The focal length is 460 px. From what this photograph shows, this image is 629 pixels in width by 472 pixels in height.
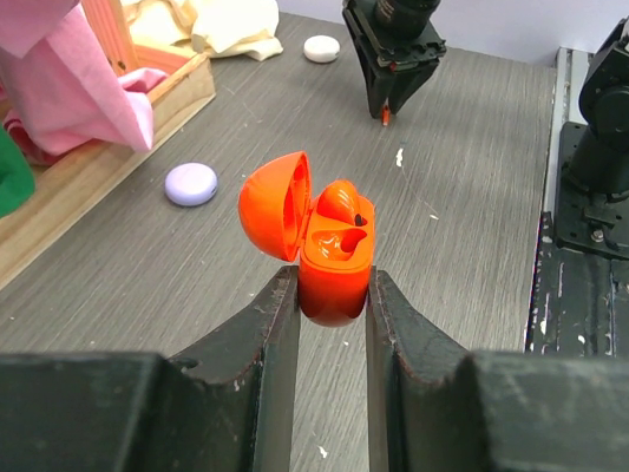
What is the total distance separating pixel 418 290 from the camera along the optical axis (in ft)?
1.245

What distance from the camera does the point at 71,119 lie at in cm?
36.3

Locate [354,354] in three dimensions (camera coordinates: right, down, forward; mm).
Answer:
(30, 87, 343)

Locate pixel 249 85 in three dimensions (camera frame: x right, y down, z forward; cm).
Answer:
(-8.2, -19.1, 58.6)

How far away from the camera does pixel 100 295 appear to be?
37.7cm

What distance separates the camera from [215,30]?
591mm

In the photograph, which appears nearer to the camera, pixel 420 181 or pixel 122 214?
pixel 122 214

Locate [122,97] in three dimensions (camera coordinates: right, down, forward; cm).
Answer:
(-14.5, -10.5, 35.1)

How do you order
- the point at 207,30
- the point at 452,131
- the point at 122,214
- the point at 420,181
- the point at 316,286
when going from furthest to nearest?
the point at 207,30 > the point at 452,131 > the point at 420,181 > the point at 122,214 > the point at 316,286

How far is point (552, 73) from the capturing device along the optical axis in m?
0.617

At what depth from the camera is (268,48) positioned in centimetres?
62.1

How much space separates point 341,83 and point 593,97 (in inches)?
12.03

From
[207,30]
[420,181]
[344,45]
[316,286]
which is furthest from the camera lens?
[344,45]

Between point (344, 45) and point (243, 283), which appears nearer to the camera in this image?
point (243, 283)

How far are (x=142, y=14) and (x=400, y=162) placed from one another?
1.234ft

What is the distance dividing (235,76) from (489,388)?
61.6 cm

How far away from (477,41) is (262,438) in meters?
0.752

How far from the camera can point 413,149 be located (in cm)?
50.3

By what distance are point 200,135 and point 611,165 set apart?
0.417m

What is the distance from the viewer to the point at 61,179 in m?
0.398

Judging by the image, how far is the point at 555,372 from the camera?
0.033 m

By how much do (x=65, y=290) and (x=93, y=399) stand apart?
1.293 feet

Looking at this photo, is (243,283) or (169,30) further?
(169,30)
